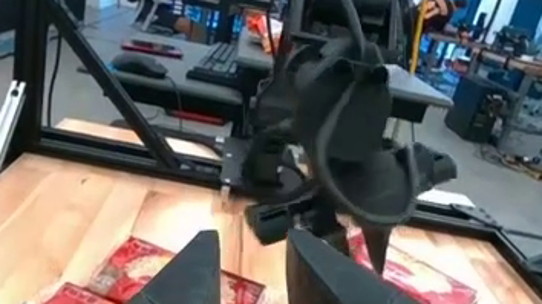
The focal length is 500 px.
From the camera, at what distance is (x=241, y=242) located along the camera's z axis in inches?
24.45

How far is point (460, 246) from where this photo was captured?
2.498ft

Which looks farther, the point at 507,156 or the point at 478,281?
the point at 507,156

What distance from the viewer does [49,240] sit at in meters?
0.517

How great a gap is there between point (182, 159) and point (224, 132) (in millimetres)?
269

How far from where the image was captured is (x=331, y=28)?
390 millimetres

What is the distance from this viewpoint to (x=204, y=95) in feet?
3.305

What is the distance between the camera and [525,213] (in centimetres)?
341.1

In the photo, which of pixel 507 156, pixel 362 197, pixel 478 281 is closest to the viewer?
pixel 362 197

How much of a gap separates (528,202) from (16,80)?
3.697 m

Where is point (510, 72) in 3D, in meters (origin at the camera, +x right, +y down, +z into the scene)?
(2.156, -0.721, 4.804)

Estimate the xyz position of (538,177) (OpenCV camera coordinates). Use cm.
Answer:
(211.6, 21.2, 423.0)

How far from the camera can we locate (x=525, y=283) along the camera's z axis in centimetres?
70.4

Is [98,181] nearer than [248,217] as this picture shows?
No

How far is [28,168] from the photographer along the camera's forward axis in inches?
25.91

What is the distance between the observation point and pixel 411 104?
1.063 metres

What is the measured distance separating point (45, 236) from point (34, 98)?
0.243 m

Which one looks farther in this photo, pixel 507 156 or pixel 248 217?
pixel 507 156

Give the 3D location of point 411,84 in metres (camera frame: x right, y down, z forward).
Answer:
(0.299, -0.146, 1.125)

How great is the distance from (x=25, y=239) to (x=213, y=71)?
66.2 centimetres

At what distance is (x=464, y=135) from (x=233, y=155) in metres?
4.310

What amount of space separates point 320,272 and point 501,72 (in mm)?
5291

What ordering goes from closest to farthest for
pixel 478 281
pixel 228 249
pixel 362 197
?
pixel 362 197
pixel 228 249
pixel 478 281
